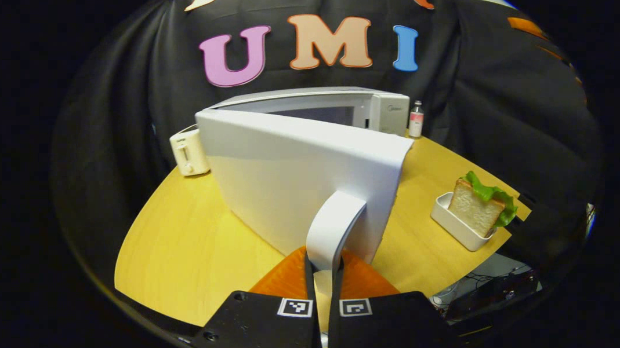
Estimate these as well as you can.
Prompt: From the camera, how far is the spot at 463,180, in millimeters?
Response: Around 209 millimeters.

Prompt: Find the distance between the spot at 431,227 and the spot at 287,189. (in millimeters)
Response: I get 299 millimeters.

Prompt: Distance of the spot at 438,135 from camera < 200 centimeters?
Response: Yes

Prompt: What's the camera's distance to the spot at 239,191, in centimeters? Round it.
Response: It's roughly 24 centimeters from the lens.

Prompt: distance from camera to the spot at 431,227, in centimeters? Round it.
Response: It's 28 centimeters away.

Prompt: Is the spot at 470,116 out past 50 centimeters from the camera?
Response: Yes

